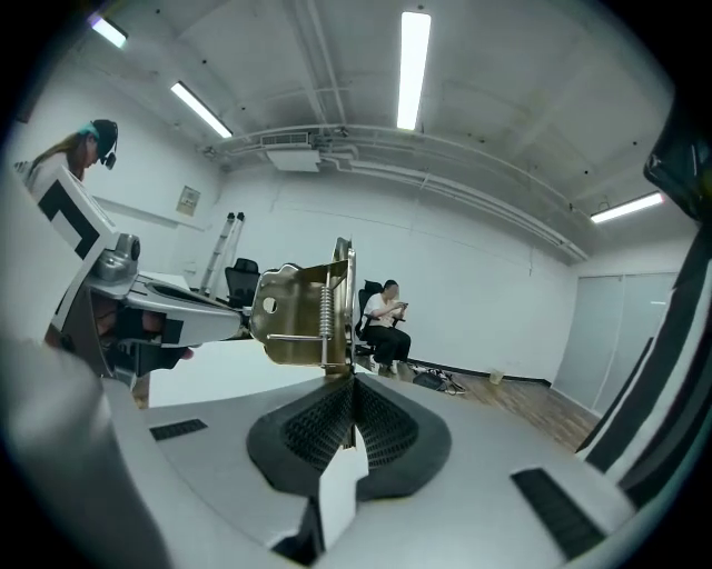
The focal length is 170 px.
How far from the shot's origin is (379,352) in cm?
187.7

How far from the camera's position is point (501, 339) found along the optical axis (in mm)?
2277

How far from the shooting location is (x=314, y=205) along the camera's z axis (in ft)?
8.75

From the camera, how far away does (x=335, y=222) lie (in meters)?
2.63

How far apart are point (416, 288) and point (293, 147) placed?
287.9cm

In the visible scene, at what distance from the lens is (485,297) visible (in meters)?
2.33

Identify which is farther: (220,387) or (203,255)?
(203,255)

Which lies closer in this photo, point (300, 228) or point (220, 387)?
point (220, 387)

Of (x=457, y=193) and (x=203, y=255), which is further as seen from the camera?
(x=203, y=255)

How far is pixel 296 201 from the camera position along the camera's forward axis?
8.844 feet

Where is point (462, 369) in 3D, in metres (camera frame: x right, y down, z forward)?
(1.774, 1.371, 2.369)

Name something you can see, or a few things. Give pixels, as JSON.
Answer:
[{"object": "spring", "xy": [326, 312]}]

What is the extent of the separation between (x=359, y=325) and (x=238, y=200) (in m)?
3.43

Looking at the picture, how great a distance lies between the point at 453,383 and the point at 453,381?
0.08 metres

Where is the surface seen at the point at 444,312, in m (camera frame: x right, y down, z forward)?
(1.380, 0.395, 2.430)

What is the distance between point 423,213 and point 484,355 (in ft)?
8.49

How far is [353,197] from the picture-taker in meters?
2.61

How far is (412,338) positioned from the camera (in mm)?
2493
